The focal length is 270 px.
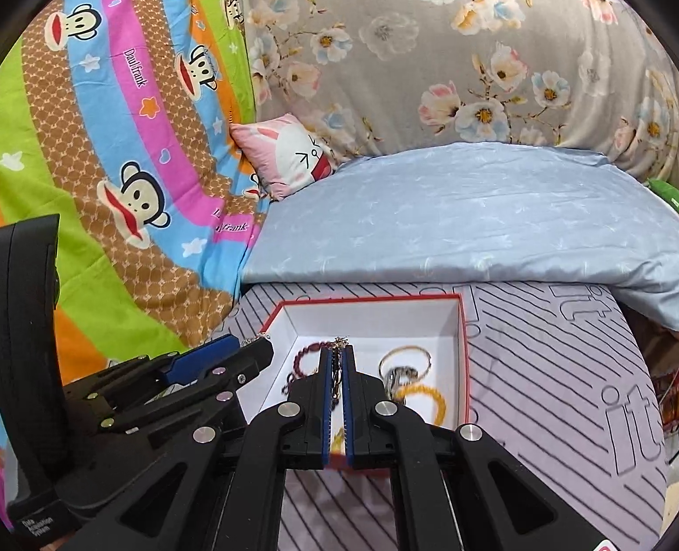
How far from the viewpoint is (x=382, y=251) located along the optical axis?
0.46m

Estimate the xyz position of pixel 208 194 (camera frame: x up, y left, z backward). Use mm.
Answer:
(237, 373, -695)

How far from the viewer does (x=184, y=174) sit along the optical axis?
2.012ft

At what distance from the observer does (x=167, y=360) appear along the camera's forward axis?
13.5cm

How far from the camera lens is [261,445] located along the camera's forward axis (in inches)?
2.33

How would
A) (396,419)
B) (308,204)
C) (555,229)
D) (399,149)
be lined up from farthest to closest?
1. (399,149)
2. (308,204)
3. (555,229)
4. (396,419)

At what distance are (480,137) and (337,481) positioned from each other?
116.5cm

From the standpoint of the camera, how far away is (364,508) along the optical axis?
17.1 cm

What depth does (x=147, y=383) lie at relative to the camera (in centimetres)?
12.2

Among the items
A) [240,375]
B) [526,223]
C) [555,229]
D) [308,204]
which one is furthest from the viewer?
[308,204]

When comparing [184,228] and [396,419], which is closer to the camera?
[396,419]

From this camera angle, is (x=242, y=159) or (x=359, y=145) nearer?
(x=242, y=159)

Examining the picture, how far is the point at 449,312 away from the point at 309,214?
50.7cm

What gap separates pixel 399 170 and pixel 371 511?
93.6 cm

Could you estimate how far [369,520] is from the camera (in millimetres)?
159

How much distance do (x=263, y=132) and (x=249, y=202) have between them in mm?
334

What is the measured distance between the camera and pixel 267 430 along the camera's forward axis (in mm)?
65

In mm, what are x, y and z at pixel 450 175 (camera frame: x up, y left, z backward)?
(304, -333, -736)

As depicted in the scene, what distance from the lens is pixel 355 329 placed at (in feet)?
1.14

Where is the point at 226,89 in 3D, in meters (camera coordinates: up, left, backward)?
(0.680, 0.403, -0.758)

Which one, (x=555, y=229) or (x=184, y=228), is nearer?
(x=555, y=229)

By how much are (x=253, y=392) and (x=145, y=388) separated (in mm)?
182

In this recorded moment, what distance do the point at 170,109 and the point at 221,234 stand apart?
41.6 centimetres
